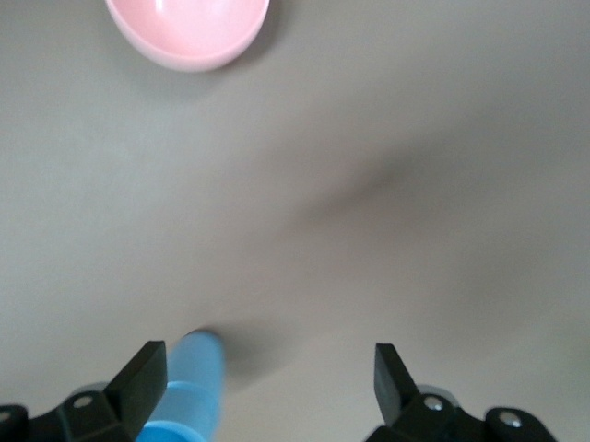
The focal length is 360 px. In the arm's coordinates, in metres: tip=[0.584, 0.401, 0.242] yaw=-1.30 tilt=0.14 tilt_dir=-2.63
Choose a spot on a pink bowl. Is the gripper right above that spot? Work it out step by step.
Pink bowl: pixel (190, 32)
Spot straight below the gripper: (278, 222)
Error right in the picture ≈ -0.076 m
Error up in the picture ≈ 0.188 m
Picture right, in the arm's axes = (cos(yaw), sin(yaw)) = (cos(-1.30), sin(-1.30)) = (0.267, -0.964)
Picture up, in the arm's axes = (-sin(yaw), cos(yaw)) = (0.964, 0.267)
Move = error right × picture right + error up × picture up = -0.076 × (0.267, -0.964) + 0.188 × (0.964, 0.267) = (0.161, 0.123) m
Goal = tip + move = (0.584, 0.401) + (0.161, 0.123) = (0.745, 0.524) m
Length of the move = √(0.161² + 0.123²) = 0.203 m
Lined up (within 0.02 m)? 0.203 ≥ 0.02, so no
